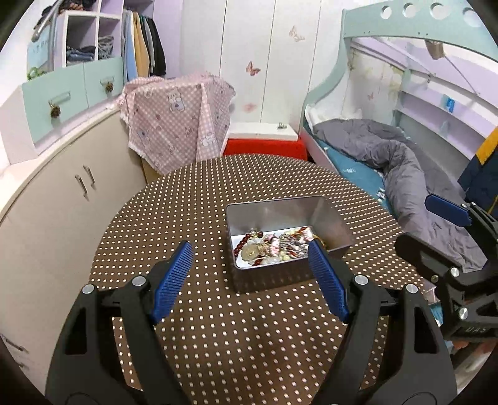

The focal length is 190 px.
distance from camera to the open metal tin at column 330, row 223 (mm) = 251
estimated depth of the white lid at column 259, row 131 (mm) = 1470
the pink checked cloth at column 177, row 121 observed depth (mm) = 905
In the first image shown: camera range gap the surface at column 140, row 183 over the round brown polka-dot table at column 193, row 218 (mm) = 794
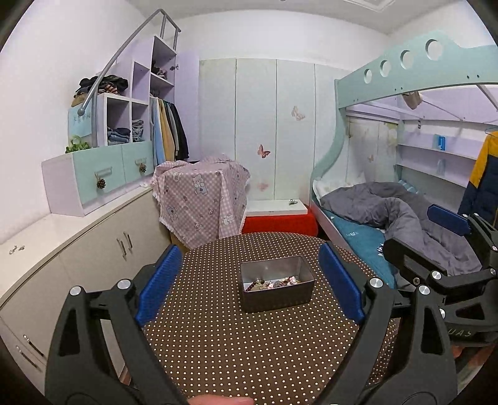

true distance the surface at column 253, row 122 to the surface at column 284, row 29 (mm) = 1129
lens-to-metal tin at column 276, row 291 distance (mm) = 317
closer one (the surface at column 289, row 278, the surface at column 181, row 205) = surface at column 289, row 278
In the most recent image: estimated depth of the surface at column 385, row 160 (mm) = 1794
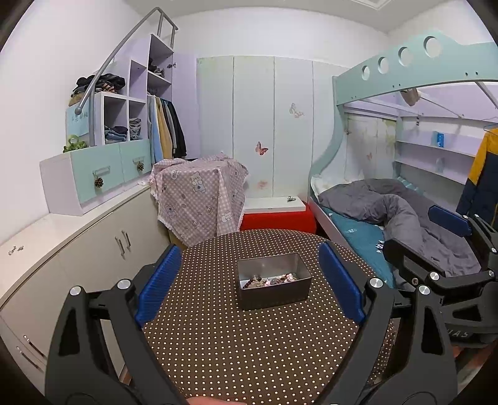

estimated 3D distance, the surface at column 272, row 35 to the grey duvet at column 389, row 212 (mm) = 1910
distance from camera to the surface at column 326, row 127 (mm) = 1741
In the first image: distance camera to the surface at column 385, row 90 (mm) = 1420
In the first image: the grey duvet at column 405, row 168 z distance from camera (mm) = 744
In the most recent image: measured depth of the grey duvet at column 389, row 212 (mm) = 1016
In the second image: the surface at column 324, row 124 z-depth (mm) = 1730
